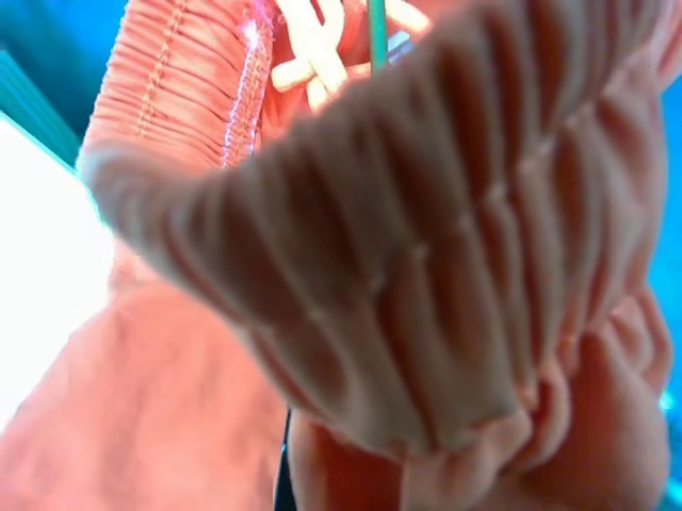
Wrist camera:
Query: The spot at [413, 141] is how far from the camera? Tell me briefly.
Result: Close to 3.2 in.
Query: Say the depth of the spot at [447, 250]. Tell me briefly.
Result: 3.3 in or so.
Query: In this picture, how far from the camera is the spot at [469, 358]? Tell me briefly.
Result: Depth: 3.6 in.
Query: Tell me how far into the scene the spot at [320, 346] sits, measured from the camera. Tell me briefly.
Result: About 3.4 in from the camera.
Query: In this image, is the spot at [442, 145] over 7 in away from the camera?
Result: no
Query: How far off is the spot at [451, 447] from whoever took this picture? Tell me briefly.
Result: Looks like 3.8 in.
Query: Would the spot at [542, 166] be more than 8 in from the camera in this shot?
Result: no
